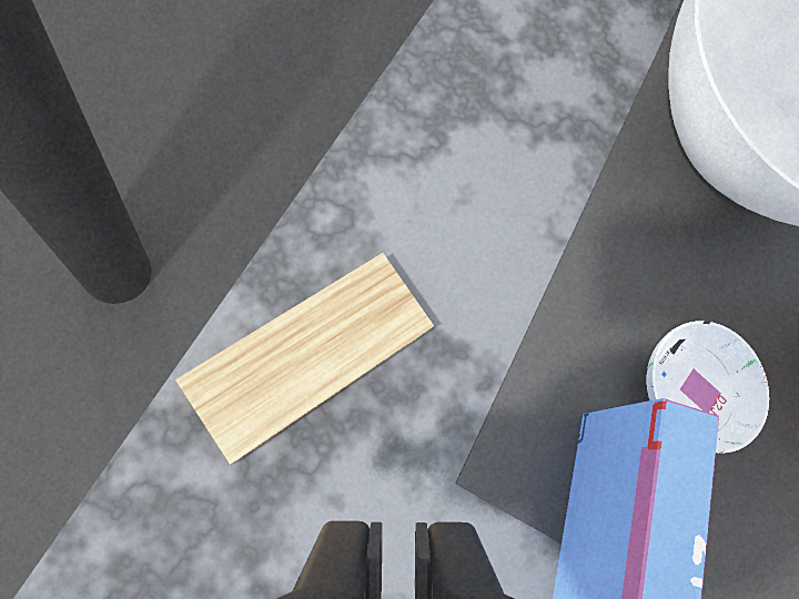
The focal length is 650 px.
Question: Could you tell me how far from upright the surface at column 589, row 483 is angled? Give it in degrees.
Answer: 0

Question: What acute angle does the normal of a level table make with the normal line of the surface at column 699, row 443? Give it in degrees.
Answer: 0

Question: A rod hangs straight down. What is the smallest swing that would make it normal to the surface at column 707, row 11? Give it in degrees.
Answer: 56

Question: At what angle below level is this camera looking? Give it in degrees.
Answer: 70

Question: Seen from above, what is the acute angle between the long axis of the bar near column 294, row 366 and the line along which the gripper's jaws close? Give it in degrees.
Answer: 36

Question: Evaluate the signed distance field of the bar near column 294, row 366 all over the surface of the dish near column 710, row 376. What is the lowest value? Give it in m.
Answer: 0.084

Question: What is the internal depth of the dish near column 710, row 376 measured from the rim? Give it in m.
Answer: 0.012

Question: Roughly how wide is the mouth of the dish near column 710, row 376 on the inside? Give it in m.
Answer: 0.048

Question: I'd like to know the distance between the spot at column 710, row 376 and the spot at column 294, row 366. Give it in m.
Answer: 0.166

